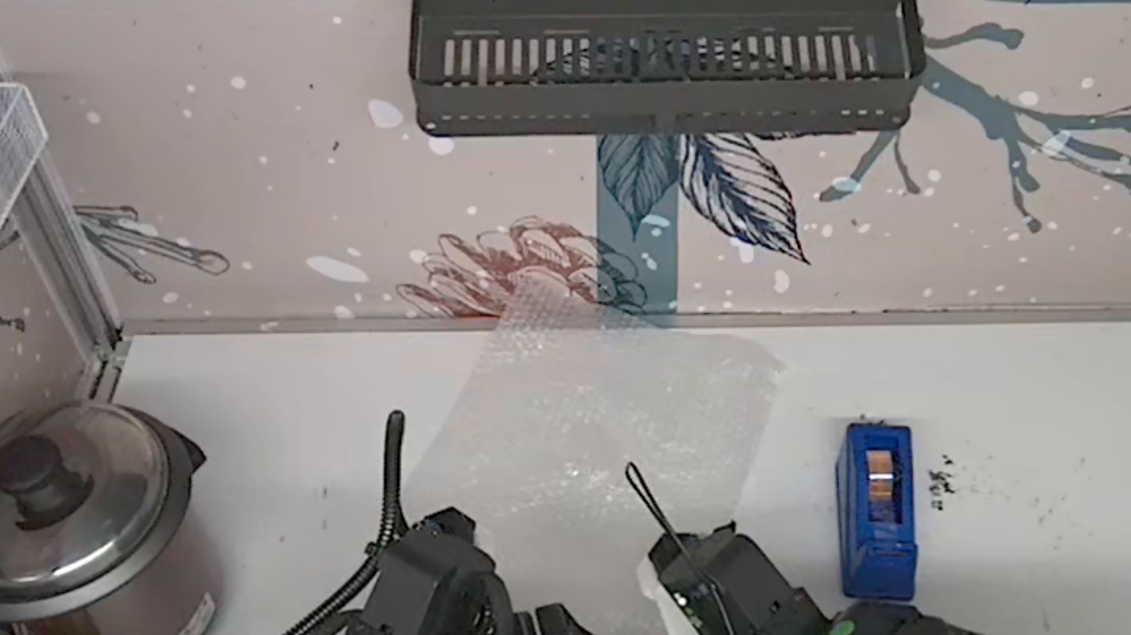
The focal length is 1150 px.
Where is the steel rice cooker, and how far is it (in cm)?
(65, 545), 86.6 cm
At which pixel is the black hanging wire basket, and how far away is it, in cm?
(552, 57), 108.3 cm
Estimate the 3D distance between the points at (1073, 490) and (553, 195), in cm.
58.4
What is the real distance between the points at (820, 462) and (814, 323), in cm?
21.0
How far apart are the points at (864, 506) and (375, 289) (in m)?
0.581
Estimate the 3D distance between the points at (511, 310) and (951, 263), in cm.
47.5
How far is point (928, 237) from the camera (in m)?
1.210
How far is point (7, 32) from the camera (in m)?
1.012
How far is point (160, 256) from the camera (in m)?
1.217
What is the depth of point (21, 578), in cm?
85.4
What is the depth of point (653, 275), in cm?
124.3
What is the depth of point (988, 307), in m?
1.283
